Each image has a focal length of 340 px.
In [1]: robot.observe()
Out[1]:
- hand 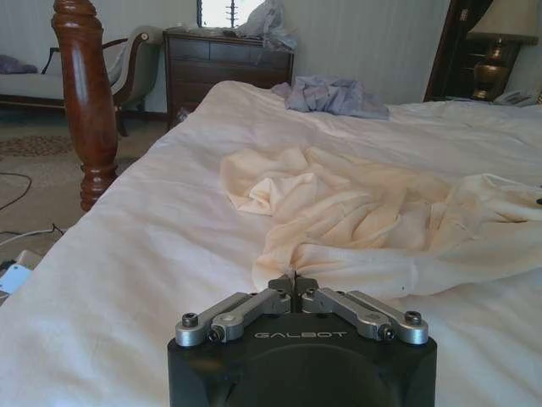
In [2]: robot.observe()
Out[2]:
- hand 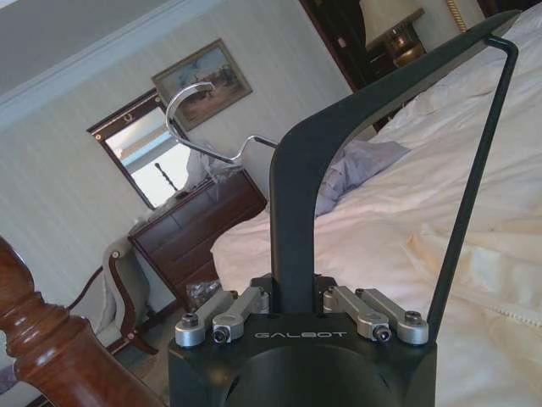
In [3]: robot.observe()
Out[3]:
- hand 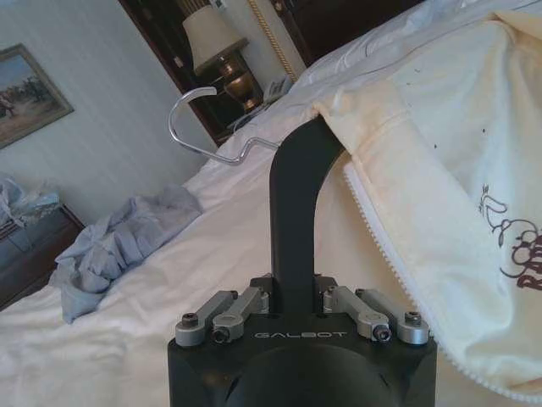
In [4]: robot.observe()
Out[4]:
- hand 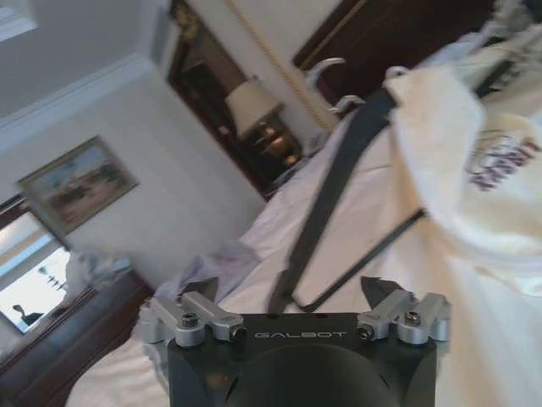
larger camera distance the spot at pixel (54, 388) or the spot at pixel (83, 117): The spot at pixel (83, 117)
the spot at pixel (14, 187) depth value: 2.85 m
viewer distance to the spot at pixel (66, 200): 3.01 m
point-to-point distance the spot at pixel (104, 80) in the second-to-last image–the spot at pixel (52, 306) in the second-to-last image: 2.74 m
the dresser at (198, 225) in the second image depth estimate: 2.90 m
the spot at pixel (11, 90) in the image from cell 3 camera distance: 2.65 m
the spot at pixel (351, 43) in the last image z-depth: 1.89 m
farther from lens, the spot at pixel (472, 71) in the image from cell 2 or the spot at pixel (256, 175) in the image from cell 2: The spot at pixel (256, 175) in the image from cell 2
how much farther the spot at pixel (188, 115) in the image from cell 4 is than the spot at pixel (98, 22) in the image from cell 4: 0.96 m
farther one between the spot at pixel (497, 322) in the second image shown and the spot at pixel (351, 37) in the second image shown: The spot at pixel (351, 37) in the second image shown
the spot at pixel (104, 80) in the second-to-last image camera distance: 3.04 m
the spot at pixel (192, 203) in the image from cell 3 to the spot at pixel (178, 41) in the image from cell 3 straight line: 2.88 m
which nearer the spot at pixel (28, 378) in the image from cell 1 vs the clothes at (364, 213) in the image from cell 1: The spot at pixel (28, 378) in the image from cell 1
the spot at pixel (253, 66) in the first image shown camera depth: 3.00 m
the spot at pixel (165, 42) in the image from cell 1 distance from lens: 2.89 m
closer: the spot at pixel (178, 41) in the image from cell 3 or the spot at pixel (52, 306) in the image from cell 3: The spot at pixel (52, 306) in the image from cell 3
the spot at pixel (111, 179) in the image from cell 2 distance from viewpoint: 3.16 m
